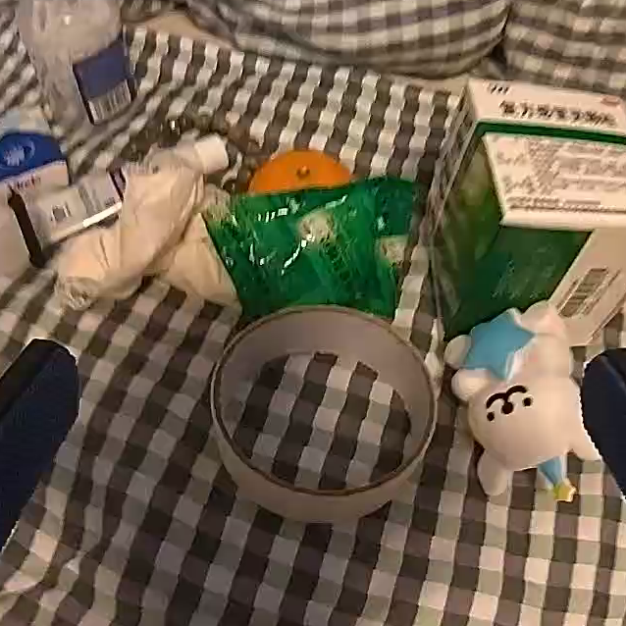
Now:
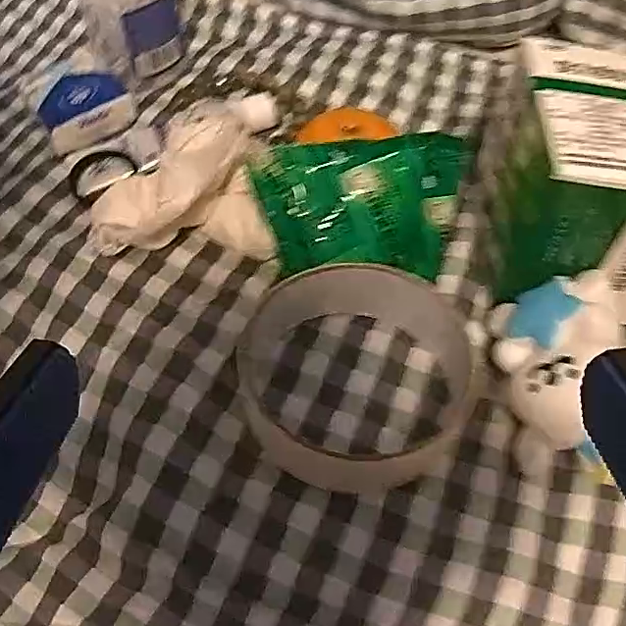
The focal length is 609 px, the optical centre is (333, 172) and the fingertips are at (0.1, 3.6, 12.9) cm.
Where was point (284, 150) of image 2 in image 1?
[241, 200]
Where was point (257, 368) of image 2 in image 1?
[227, 411]
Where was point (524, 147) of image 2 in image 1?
[472, 184]
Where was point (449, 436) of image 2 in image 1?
[414, 464]
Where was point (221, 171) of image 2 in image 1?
[181, 221]
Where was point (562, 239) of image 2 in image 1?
[512, 275]
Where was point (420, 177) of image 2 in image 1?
[373, 218]
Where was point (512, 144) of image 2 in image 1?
[461, 181]
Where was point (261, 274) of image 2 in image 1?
[224, 318]
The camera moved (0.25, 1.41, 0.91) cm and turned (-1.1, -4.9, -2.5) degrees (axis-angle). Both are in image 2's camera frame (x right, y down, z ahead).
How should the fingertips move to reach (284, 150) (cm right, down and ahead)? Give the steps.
Same point in image 1: (241, 200)
Lens distortion: small
Without the rotation = (241, 200) rotated by (1.1, 4.9, 2.5) degrees = (293, 185)
Shift in y = 185 - 150 = 35 px
Pixels from centre = 185 - 172 = 13 px
Depth = (focal length × move down - pixels from centre × move ahead) / shift = (609 × 1.41 - 13 × 0.91) / 35 = (858.69 - 11.83) / 35 = 846.86 / 35 = 24.2 cm
Right of the camera = (x - centre x) × depth / focal length = (284 - 333) × 24.2 / 609 = -1.9 cm
Down from the camera = (y - centre y) × depth / focal length = (150 - 172) × 24.2 / 609 = -0.9 cm
Offset = (right, down, depth) - fingertips = (-1.9, -0.9, 24.2) - (0.1, 3.6, 12.9) = (-2.0, -4.5, 11.3) cm
If I closed now, would that point be between the fingertips? no
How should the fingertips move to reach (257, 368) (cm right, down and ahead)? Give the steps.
Same point in image 1: (227, 411)
Lens distortion: too large to triangulate
Estimated depth ≈ 22.1 cm
Right of the camera ≈ -2.9 cm
Down from the camera ≈ 7.4 cm
Offset = (right, down, depth) - fingertips = (-2.9, 7.4, 22.1) - (0.1, 3.6, 12.9) = (-3.0, 3.8, 9.2) cm
If I closed now, would that point be between the fingertips? no
